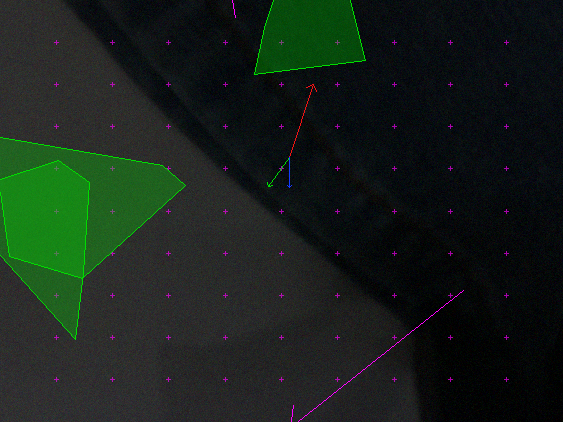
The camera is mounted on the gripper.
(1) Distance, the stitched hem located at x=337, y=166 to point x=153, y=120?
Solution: 4.4 cm
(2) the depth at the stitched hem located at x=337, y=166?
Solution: 12.5 cm
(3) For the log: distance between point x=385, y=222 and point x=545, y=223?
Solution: 3.4 cm
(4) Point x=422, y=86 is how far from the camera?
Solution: 11.9 cm
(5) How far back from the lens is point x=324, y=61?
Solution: 12.1 cm
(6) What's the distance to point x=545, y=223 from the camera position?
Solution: 11.7 cm
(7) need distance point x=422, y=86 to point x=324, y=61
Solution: 2.3 cm
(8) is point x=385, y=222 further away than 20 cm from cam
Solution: no
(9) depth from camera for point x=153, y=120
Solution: 12.3 cm
